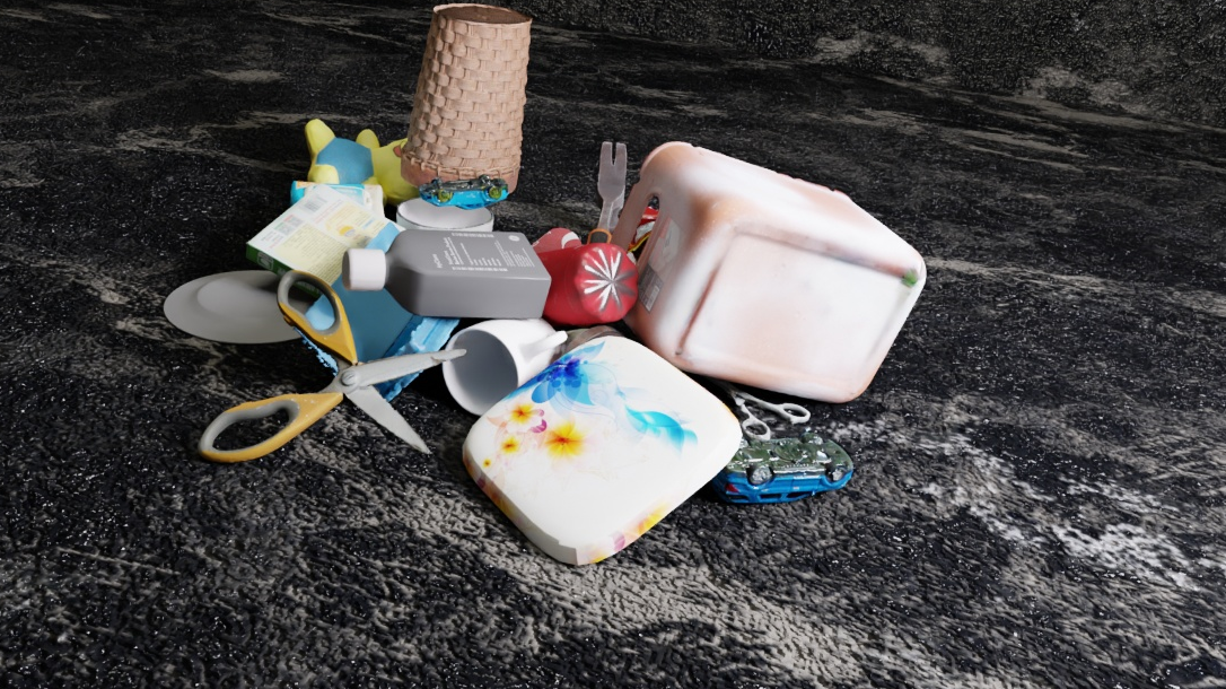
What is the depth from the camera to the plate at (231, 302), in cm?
107.6
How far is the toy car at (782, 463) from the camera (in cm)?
84.8
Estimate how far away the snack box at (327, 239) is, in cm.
110.1
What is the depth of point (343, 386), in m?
0.844
